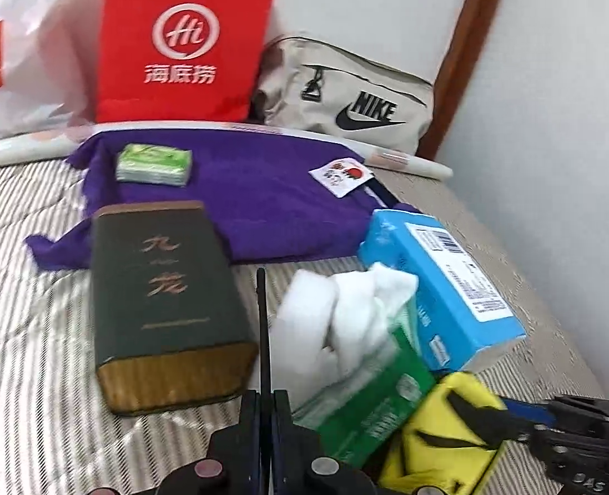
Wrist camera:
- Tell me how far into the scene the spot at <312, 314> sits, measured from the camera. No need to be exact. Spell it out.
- one hundred ninety-two millimetres
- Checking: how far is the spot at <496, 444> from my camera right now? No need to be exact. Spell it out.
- one hundred sixty-five millimetres
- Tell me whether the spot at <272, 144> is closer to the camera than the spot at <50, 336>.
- no
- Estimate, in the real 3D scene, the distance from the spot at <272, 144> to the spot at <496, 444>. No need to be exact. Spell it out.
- four hundred eleven millimetres
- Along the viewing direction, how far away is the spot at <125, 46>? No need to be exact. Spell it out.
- three hundred fifty-two millimetres
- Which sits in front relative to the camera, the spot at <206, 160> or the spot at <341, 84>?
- the spot at <206, 160>
